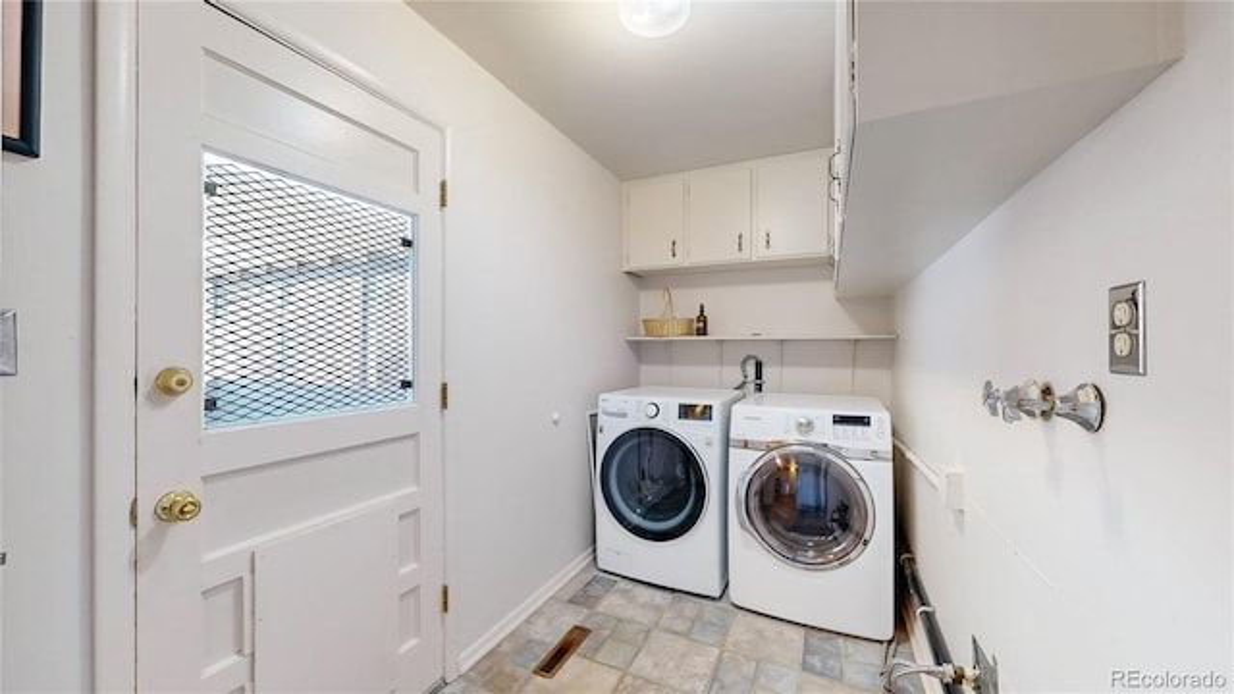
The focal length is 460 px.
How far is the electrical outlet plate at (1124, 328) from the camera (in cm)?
60.5
